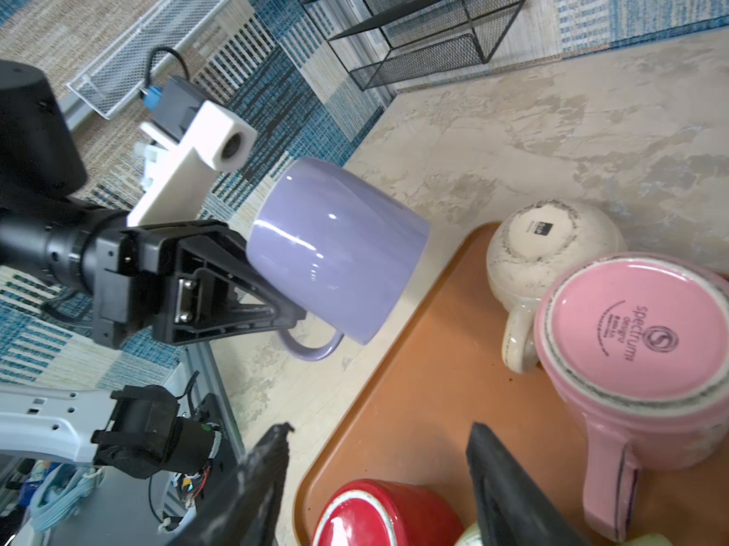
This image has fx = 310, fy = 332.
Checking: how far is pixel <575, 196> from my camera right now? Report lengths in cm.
Its depth is about 32.3 centimeters.
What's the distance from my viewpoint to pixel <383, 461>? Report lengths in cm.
30.5 centimeters.
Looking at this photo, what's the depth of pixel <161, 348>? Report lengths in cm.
I'd say 70.3 centimeters.
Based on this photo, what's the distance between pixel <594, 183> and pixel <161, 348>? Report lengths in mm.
Approximately 830 millimeters.
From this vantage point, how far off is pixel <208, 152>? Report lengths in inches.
Its depth is about 7.3 inches.
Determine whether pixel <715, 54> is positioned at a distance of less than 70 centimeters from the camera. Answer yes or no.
Yes.
